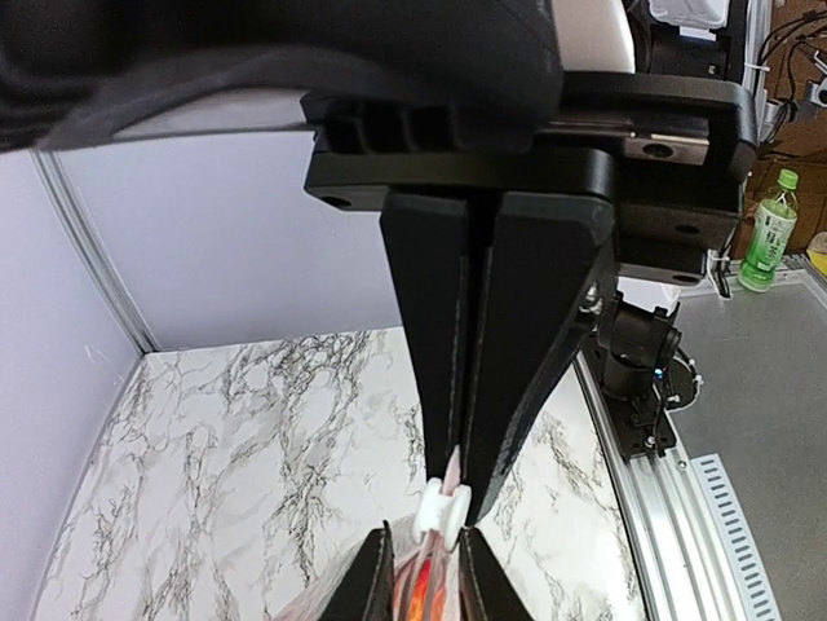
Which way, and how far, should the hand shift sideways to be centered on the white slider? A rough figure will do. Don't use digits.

right four millimetres

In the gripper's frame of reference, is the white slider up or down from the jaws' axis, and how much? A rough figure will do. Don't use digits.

up eleven millimetres

